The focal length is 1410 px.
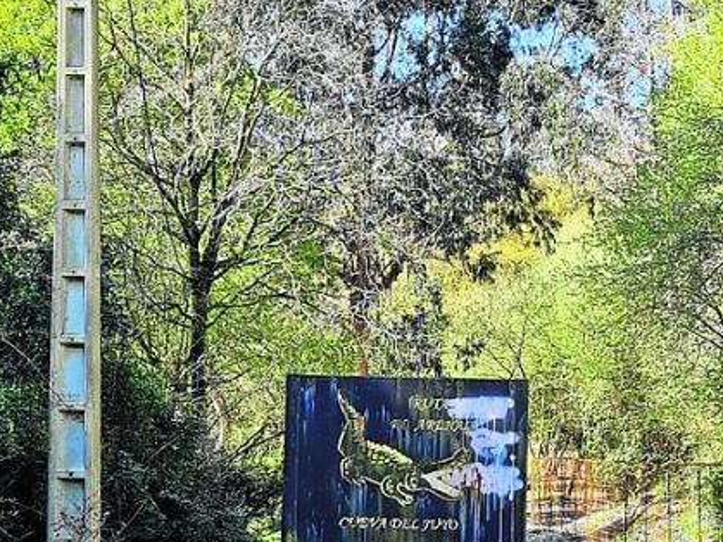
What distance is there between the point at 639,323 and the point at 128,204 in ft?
27.2

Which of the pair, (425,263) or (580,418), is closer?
(425,263)

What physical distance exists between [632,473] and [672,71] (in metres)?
9.29

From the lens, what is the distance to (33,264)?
531 inches

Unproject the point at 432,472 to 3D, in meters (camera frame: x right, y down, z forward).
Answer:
(0.35, 1.00, 6.90)

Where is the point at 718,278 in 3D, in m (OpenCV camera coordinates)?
(5.28, 0.13, 20.91)

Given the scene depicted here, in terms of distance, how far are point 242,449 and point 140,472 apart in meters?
3.61

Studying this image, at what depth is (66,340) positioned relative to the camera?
11.0 meters

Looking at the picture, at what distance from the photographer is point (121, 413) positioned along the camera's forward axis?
1363cm

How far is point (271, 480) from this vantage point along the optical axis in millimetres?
16529

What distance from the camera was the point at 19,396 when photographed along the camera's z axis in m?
11.9

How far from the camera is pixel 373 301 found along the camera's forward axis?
20750 mm

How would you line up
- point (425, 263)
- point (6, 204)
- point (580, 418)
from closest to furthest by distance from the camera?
point (6, 204)
point (425, 263)
point (580, 418)

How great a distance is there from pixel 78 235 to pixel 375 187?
28.0 feet

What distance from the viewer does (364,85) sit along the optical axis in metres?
23.2

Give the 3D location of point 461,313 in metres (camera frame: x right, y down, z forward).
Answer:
(2.61, 1.13, 36.75)

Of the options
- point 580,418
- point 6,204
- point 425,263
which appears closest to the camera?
point 6,204

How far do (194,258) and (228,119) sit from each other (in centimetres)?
174

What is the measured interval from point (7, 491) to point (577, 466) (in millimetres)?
23037

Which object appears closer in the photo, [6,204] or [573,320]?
[6,204]

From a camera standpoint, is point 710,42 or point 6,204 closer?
point 6,204

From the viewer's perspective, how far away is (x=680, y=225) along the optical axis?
20.6 metres

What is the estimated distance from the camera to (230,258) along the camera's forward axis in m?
17.3
